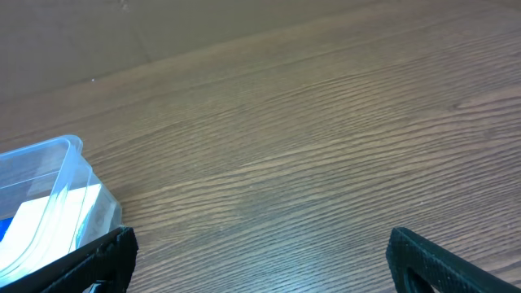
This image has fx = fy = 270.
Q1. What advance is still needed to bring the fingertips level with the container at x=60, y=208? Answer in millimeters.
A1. 107 mm

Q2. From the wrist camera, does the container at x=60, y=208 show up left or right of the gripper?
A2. left

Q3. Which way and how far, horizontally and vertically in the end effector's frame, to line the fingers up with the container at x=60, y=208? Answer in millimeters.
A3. 169 mm to the left, then 71 mm down

